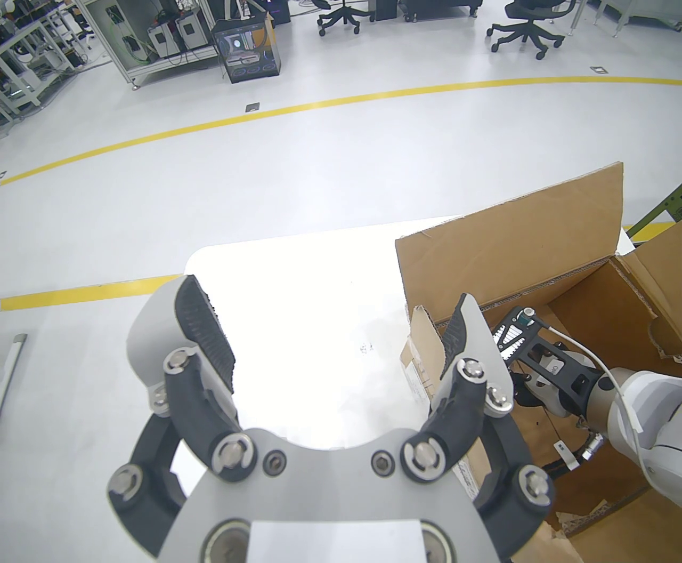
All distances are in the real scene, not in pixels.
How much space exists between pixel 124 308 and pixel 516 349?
1.629 meters

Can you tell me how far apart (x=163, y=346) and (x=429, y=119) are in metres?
2.143

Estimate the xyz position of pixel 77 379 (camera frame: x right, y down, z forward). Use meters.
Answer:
(-1.217, 0.455, 1.133)

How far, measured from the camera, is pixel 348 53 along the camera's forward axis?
91.10 inches

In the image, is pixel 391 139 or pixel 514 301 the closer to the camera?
pixel 514 301

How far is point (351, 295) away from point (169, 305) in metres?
0.433

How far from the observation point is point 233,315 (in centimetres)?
52.7

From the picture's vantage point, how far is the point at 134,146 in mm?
1945

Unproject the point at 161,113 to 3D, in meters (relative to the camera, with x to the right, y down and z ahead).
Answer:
(-1.499, -1.507, 2.130)

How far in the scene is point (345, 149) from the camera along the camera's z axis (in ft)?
5.420

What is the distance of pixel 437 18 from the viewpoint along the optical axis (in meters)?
2.596

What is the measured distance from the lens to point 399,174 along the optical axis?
150.5 centimetres

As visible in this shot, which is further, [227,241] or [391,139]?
[391,139]

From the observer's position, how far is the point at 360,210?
1406 mm

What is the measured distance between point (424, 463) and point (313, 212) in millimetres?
1451

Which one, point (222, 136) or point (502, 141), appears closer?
point (502, 141)

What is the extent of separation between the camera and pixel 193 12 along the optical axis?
2.038 meters

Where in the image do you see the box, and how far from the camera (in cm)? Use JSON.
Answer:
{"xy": [512, 251], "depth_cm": 30.4}
